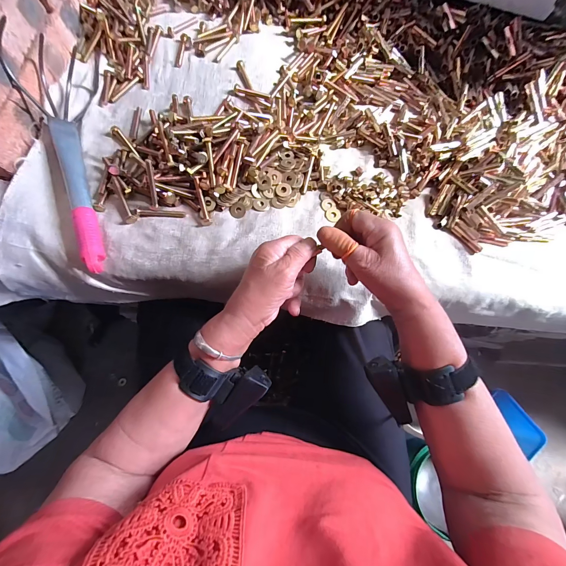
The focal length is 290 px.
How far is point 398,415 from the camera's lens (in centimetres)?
31.1

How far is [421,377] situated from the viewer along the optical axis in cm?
28.9

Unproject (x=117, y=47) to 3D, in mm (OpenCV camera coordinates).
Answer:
(-267, -380, 469)

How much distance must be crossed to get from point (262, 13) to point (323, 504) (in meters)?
0.73

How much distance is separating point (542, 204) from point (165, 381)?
20.73 inches

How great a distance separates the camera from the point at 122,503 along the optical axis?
0.793ft

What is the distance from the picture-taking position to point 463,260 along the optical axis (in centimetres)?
39.2

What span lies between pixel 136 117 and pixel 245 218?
0.801 feet

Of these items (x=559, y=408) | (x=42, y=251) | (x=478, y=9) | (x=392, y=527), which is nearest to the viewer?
(x=392, y=527)

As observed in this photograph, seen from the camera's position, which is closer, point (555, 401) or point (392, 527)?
point (392, 527)

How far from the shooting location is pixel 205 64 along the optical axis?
1.610 feet

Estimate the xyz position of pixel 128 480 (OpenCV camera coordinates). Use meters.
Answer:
(-0.142, 0.181, 0.266)

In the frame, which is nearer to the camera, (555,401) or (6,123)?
(6,123)

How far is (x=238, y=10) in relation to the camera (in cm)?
51.3

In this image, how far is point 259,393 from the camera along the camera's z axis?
306mm

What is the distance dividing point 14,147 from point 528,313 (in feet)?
2.41

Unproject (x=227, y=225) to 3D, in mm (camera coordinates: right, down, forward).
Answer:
(-76, -78, 395)

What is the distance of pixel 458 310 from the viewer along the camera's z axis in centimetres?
40.4

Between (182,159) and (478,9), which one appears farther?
(478,9)

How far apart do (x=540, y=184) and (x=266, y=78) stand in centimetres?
44.6

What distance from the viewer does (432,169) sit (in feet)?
1.39

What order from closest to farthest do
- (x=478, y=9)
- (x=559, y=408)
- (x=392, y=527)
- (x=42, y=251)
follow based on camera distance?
(x=392, y=527) → (x=42, y=251) → (x=478, y=9) → (x=559, y=408)

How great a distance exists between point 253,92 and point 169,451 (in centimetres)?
50.8
